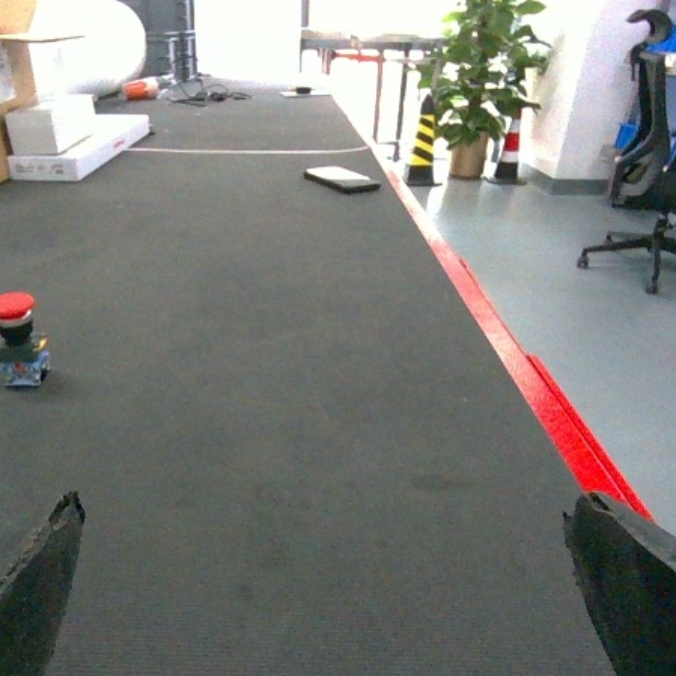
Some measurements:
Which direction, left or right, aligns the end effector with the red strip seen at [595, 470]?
Right
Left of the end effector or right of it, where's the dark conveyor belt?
Right
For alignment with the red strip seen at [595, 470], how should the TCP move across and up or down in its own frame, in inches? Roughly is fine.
9 inches right / 8 inches down
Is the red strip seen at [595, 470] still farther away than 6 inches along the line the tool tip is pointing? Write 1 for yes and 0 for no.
1
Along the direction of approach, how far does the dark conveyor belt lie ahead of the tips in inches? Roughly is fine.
~10 inches
